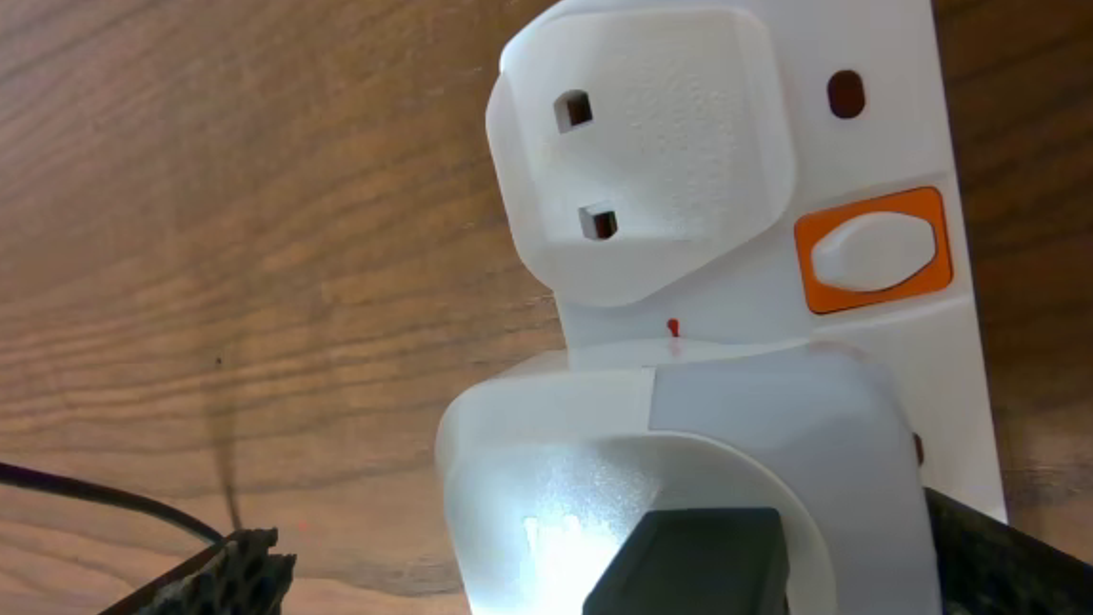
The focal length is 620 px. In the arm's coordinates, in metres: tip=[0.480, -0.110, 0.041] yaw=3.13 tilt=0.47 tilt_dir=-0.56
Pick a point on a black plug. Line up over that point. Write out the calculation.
Black plug: pixel (686, 600)
Spot straight below the gripper: (558, 564)
Gap right in the picture ~ 0.026 m
Gap up in the picture ~ 0.019 m (measured in the arm's xy plane; from this camera angle, the point appears below the landing spot)
Picture right, in the arm's axes = (cos(yaw), sin(yaw)) = (cos(3.13), sin(3.13)) = (-1.000, 0.012)
Picture up, in the arm's axes = (-sin(yaw), cos(yaw)) = (-0.012, -1.000)
Move = gap right * picture right + gap up * picture up = 0.026 * (-1.000, 0.012) + 0.019 * (-0.012, -1.000) = (-0.026, -0.019) m
Goal = tip + move = (0.480, -0.110) + (-0.026, -0.019) = (0.454, -0.129) m
Length of the move = sqrt((-0.026)**2 + (-0.019)**2) = 0.032 m
Lined up before the move (within 0.02 m)? 0.032 >= 0.02, so no
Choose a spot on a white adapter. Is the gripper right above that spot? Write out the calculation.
White adapter: pixel (720, 138)
Spot straight below the gripper: (558, 564)
Gap right in the picture ~ 0.018 m
Gap up in the picture ~ 0.065 m
Picture right, in the arm's axes = (cos(yaw), sin(yaw)) = (cos(3.13), sin(3.13)) = (-1.000, 0.012)
Picture up, in the arm's axes = (-sin(yaw), cos(yaw)) = (-0.012, -1.000)
Move = gap right * picture right + gap up * picture up = 0.018 * (-1.000, 0.012) + 0.065 * (-0.012, -1.000) = (-0.019, -0.065) m
Goal = tip + move = (0.480, -0.110) + (-0.019, -0.065) = (0.461, -0.175) m
Length of the move = sqrt((-0.019)**2 + (-0.065)**2) = 0.068 m
Lined up (within 0.02 m)? 0.068 >= 0.02, so no
